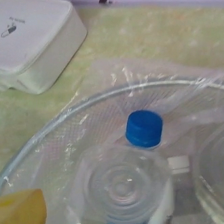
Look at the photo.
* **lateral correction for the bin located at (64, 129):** Left
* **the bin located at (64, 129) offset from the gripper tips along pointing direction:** 10.8 centimetres
